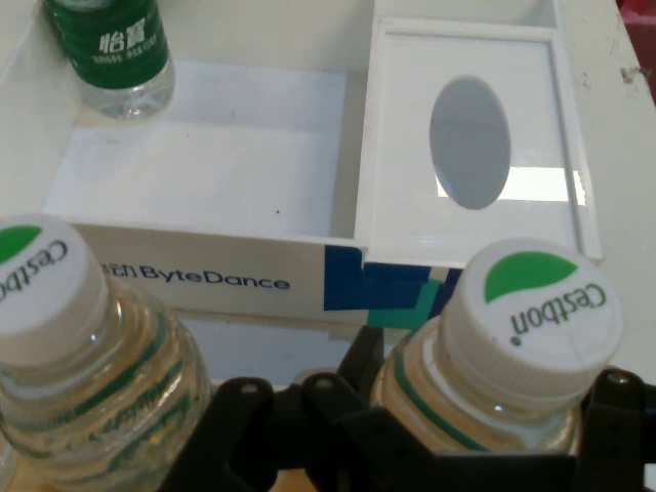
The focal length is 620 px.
**What is the depth value of point column 69, row 238? (in inches)**
5.6

**How far away does point column 136, row 326 sit from the point where this was shot? (in inches)**
6.5

**Could you estimate how far point column 60, row 437 is from the camera? (in inches)**
6.2

**How far does point column 69, row 238 sit from point column 486, row 16? (in inches)**
12.8

